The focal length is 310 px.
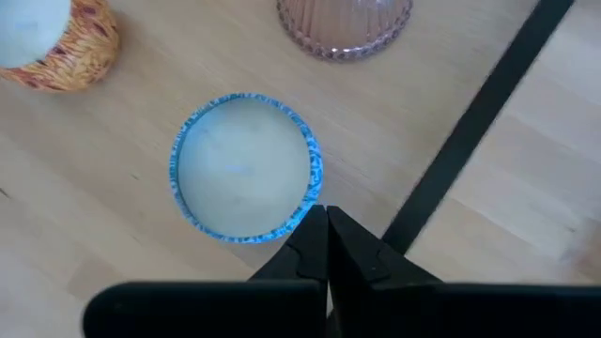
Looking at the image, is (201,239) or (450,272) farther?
(201,239)

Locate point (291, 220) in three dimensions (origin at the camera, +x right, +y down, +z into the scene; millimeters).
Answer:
(-3, 20, 119)

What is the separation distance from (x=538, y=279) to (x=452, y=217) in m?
0.091

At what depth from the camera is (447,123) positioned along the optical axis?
0.485ft

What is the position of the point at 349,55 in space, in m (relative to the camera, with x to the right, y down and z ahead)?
(0.025, -0.056, 0.151)

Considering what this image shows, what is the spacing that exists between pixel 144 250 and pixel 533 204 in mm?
375

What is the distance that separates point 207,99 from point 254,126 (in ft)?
0.160

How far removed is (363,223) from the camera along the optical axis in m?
0.147

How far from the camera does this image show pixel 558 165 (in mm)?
275

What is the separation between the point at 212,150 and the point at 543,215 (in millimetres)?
300

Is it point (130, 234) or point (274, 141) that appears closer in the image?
point (274, 141)

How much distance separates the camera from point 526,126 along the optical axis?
11.03 inches

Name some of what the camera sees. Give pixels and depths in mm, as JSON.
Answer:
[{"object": "low blue-rimmed holder", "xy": [246, 168], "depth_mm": 128}]

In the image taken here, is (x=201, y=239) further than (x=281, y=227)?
Yes

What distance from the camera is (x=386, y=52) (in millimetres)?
154

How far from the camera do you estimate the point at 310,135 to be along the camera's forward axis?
12.1 centimetres

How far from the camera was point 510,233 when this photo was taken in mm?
275

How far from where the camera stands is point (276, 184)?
125mm
